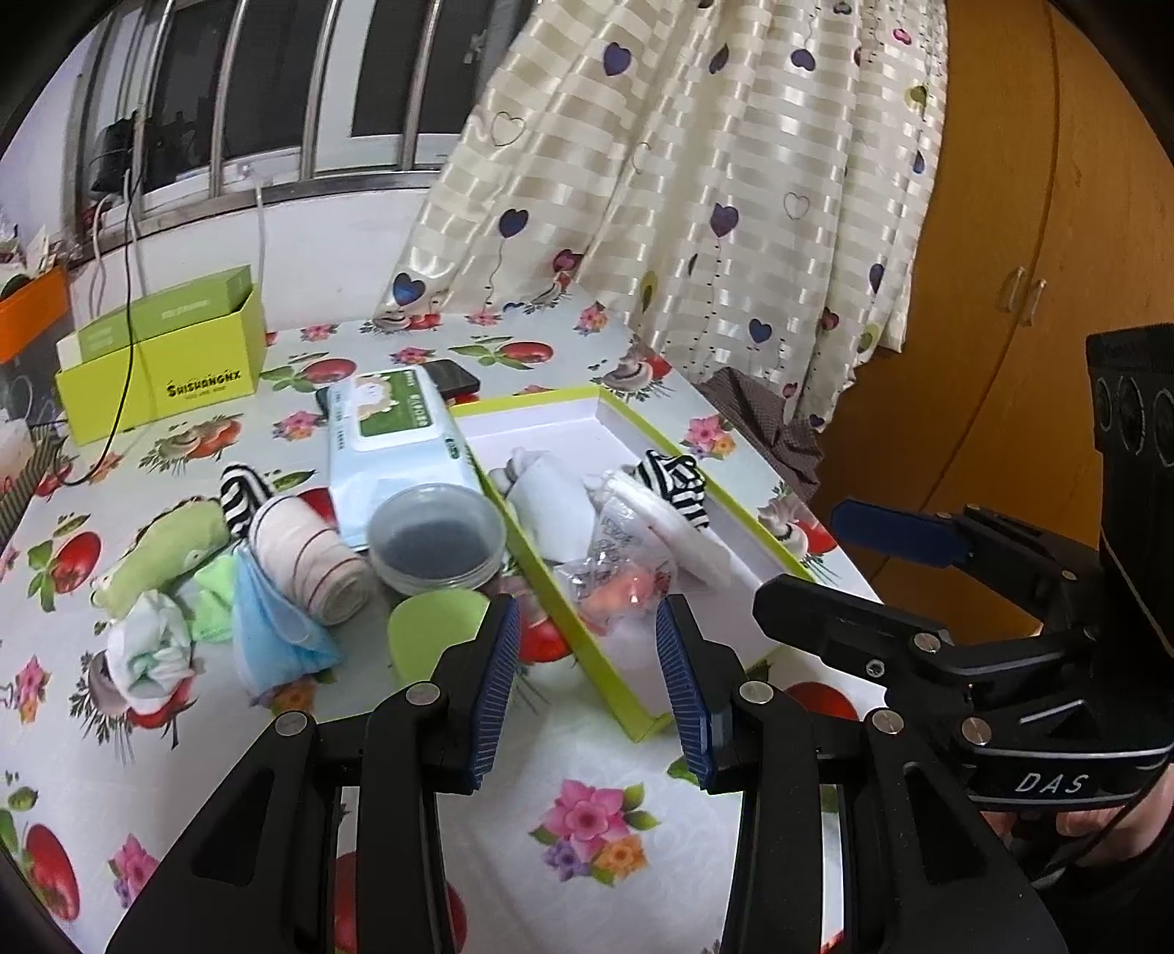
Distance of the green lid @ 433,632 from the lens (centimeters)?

Around 17cm.

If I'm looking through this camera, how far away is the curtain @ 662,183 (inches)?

23in or so.

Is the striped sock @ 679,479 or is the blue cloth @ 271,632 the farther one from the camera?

The striped sock is further away.

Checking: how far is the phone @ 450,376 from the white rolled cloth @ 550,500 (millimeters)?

My estimate is 250mm.

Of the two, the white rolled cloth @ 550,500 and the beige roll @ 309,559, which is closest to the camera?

Should be the beige roll.

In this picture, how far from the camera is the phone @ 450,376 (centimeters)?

Around 45cm.

